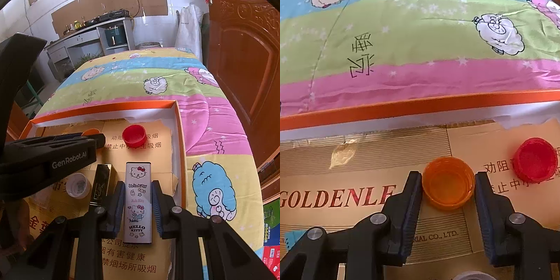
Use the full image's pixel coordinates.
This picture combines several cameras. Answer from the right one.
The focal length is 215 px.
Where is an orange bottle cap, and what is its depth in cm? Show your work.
Position in the image: (448, 183)
Endpoints: (448, 156), (448, 211)
Span in pixels = 211 − 156 = 55 px
Physical span ≈ 3.2 cm
Depth = focal length × physical span ÷ span in pixels = 215 × 3.2 ÷ 55 = 12.5 cm
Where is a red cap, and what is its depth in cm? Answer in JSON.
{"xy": [535, 160], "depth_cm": 13.8}
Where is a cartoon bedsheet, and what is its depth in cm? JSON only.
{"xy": [419, 30], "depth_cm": 20.3}
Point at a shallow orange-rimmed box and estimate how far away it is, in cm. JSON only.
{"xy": [398, 112], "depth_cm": 12.6}
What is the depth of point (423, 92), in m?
0.163
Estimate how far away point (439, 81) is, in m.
0.171
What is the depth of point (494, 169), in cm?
13.8
